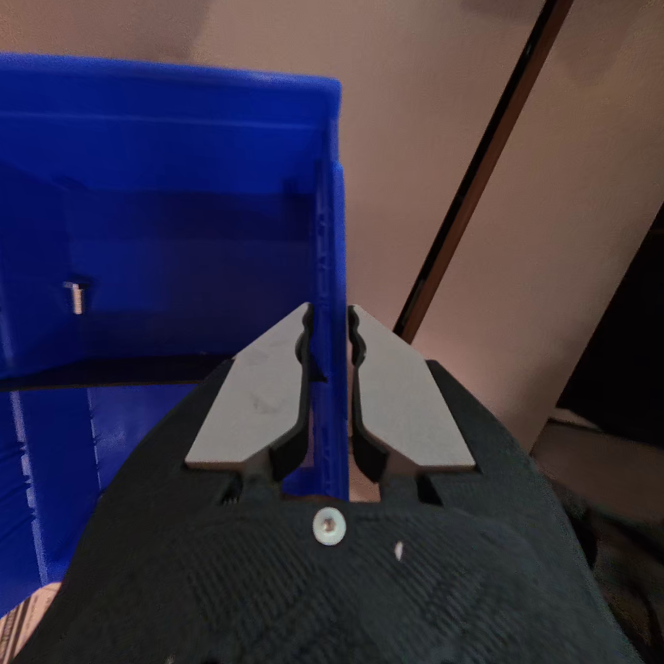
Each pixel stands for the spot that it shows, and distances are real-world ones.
The vector from the point at (399, 479) to the point at (194, 307) has a length of 215 mm.
The distance from the point at (642, 221) to the point at (365, 445) is 352 mm.
Checking the point at (194, 307) against the point at (365, 445), the one with less depth is the point at (365, 445).
A straight line from the point at (538, 331) to the point at (478, 376) would be 70 mm long.
The distance between the camera and the point at (399, 479) comes out to 60 mm.
The point at (478, 376) sits 259 mm from the camera.
